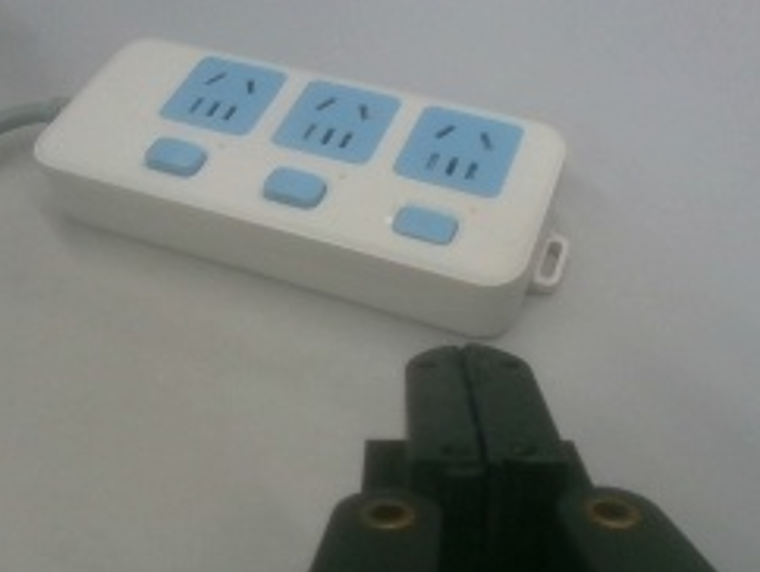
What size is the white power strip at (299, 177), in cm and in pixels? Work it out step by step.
Physical span ≈ 17.7 cm
Opposite edges: (57, 117), (565, 244)
Span in the image = √((565 − 57)² + (244 − 117)²) = 524 px
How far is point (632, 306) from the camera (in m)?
0.220
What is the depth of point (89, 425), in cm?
20.1
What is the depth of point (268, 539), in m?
0.183
